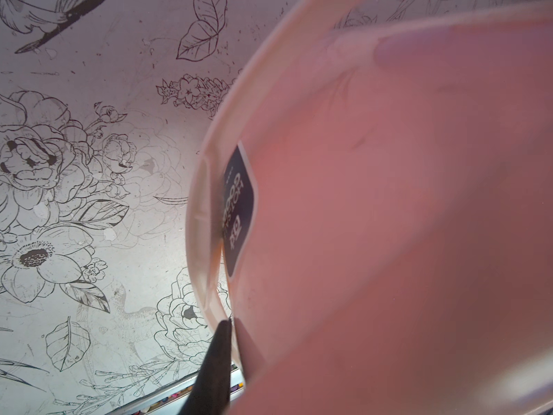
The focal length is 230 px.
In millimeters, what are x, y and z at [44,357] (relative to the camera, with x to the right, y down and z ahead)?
(-231, 141, 205)

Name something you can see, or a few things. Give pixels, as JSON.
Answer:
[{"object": "dark blue sticker", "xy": [238, 201]}]

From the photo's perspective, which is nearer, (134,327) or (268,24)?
(268,24)

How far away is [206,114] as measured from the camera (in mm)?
206

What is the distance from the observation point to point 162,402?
10.23 inches

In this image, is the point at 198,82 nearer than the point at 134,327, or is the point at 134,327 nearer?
the point at 198,82

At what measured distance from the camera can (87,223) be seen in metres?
0.192

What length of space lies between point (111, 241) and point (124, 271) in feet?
0.102

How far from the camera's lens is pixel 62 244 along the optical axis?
188 millimetres

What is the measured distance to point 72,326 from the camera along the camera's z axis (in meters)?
0.207

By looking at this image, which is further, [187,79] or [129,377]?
[129,377]

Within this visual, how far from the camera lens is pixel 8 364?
194mm

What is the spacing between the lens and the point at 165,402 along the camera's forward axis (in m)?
0.261

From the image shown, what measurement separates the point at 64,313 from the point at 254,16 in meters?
0.315

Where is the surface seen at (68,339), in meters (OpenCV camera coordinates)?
(-0.208, 0.124, 0.209)

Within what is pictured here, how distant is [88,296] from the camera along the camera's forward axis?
20.6 cm

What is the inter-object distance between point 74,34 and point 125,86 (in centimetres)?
4.8

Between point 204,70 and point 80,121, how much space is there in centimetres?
11.3
